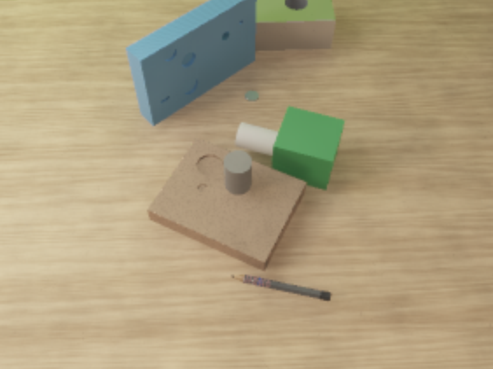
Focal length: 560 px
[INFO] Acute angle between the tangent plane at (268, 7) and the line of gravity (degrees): 89
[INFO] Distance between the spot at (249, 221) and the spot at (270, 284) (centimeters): 7.5
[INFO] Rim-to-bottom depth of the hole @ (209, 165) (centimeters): 0.5
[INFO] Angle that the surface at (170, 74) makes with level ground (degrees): 90
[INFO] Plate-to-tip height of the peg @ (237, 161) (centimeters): 4.5
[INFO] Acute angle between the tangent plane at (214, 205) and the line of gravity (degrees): 90
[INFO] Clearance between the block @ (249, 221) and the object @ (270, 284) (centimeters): 1.0
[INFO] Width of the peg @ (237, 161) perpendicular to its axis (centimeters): 3.2
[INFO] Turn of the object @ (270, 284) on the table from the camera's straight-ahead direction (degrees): 78
